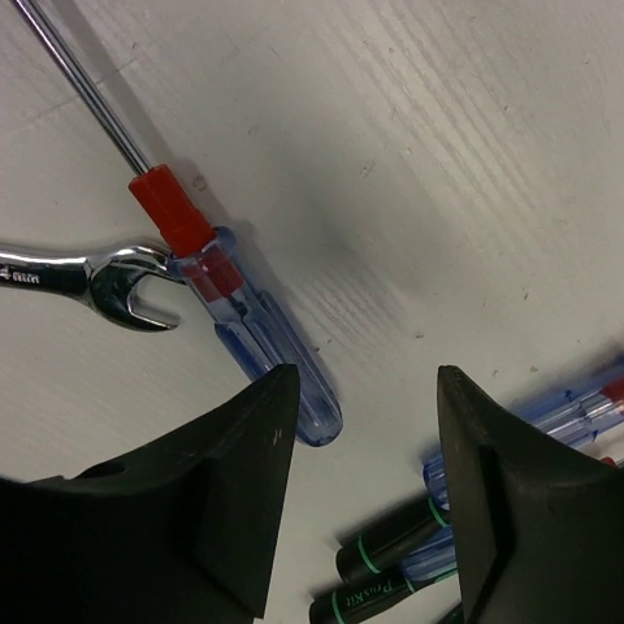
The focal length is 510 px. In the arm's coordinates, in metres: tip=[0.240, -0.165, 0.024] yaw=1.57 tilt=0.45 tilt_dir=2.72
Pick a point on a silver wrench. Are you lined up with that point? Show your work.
Silver wrench: at (103, 278)
Where the gripper would land: (352, 328)
Gap right in the image ≈ -0.073 m
Gap up in the image ≈ 0.028 m
Image right, in the arm's axes = (cos(yaw), sin(yaw)) = (cos(1.57), sin(1.57)) = (0.001, 1.000)
Image up, in the arm's axes = (-sin(yaw), cos(yaw)) = (-1.000, 0.001)
Move = gap right × image right + gap up × image up = -0.073 × (0.001, 1.000) + 0.028 × (-1.000, 0.001) = (-0.028, -0.073) m
Target = tip + move = (0.240, -0.165) + (-0.028, -0.073) = (0.212, -0.238) m
Length of the move = √((-0.028)² + (-0.073)²) = 0.078 m
Lined up (within 0.02 m)? 0.078 ≥ 0.02, so no
